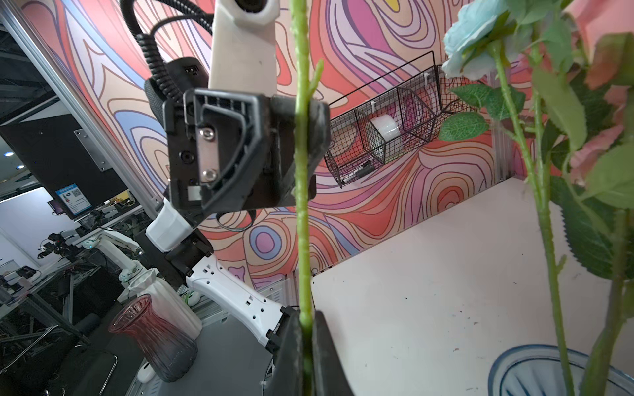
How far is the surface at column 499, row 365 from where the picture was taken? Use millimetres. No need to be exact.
~192 mm.
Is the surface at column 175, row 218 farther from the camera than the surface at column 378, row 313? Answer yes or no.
No.
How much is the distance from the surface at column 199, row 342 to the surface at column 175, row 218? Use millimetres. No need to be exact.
~530 mm.
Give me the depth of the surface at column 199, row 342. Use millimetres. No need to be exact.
~672 mm.
